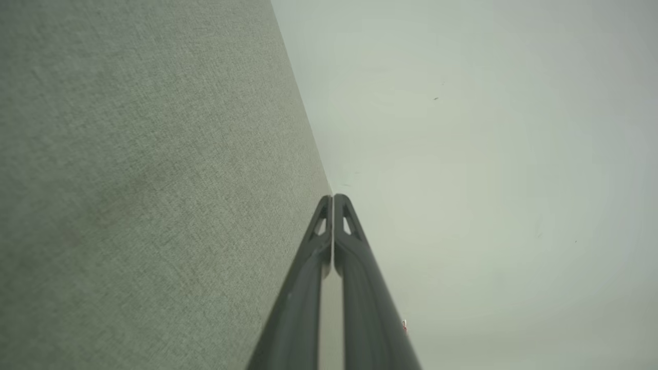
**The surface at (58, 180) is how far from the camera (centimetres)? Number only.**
10.6

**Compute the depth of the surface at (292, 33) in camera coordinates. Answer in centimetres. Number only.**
51.0

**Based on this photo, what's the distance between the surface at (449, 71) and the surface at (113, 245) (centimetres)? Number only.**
57.2

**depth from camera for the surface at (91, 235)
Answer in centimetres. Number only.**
11.8

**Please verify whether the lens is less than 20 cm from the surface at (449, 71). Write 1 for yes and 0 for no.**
0

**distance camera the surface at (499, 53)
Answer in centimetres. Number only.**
45.7

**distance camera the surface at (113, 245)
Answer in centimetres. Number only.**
12.7

